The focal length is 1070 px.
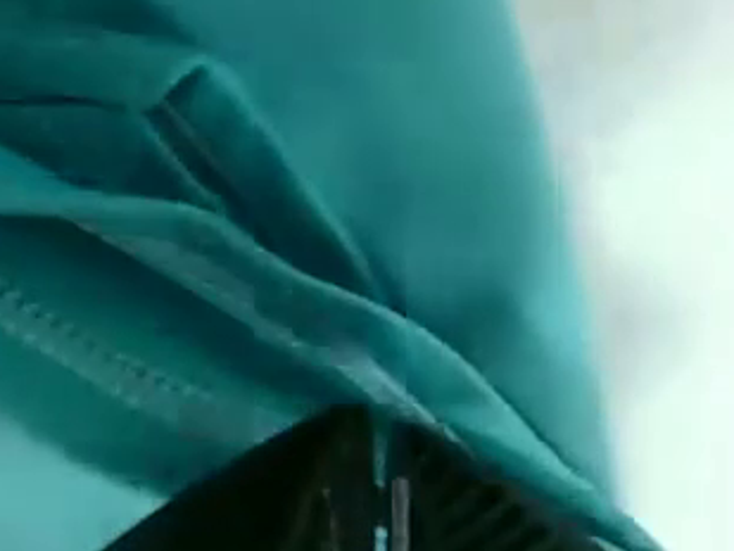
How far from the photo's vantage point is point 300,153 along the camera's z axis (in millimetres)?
142

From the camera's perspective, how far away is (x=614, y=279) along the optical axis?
15.5 centimetres

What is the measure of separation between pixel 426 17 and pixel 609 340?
0.055m

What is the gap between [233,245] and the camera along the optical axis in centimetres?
13.9

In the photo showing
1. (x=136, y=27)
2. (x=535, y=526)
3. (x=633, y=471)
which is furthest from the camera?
(x=633, y=471)

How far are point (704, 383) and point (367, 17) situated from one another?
2.98 inches

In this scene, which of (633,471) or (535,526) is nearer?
(535,526)

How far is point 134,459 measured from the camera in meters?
0.150

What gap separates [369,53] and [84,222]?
0.042 meters

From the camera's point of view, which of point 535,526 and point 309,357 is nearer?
point 535,526

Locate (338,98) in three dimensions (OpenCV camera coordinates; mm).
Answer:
(-4, -23, 140)

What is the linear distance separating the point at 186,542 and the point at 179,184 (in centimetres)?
5.1

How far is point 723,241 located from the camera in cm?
15.3

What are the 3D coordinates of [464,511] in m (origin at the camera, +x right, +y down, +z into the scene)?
(0.010, 0.025, 0.114)

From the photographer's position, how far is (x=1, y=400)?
5.78 inches

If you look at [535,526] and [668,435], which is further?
[668,435]

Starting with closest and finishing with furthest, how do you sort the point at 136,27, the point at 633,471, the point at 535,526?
the point at 535,526, the point at 136,27, the point at 633,471

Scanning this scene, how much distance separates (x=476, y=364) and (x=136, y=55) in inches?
2.43

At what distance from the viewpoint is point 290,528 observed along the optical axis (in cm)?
11.0

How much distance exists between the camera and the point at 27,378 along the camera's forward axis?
146 mm

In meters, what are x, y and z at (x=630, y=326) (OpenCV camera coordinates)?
(0.039, 0.008, 0.158)

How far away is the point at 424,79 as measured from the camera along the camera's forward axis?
0.460 feet
